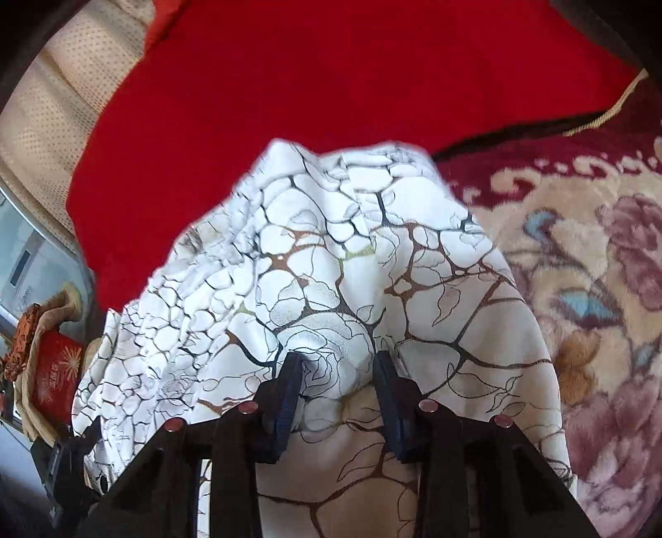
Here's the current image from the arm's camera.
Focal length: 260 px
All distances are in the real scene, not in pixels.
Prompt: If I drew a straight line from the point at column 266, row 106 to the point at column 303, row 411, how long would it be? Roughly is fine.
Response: 32cm

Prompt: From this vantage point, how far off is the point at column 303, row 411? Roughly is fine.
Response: 11cm

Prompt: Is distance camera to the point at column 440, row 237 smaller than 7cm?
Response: Nope

